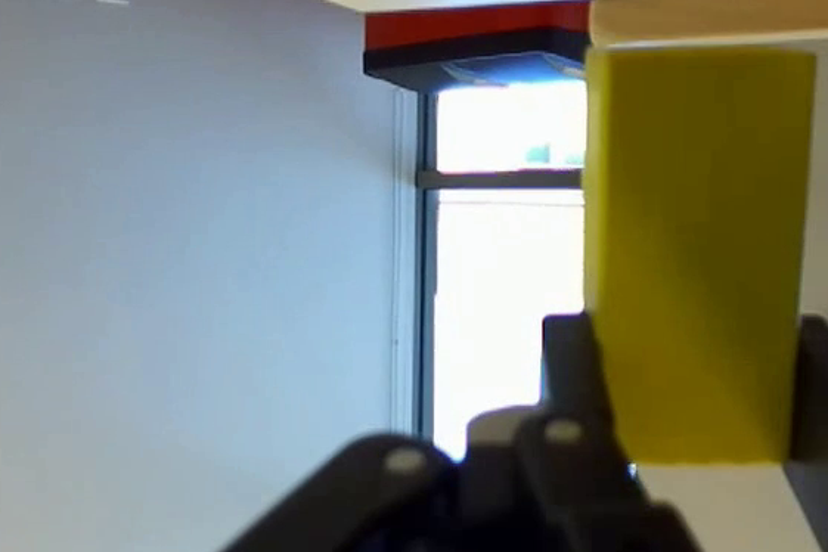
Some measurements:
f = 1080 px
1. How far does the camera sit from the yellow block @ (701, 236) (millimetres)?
Approx. 157 millimetres
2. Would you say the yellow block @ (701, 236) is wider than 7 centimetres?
No
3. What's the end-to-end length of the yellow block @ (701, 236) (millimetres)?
Approx. 61 millimetres
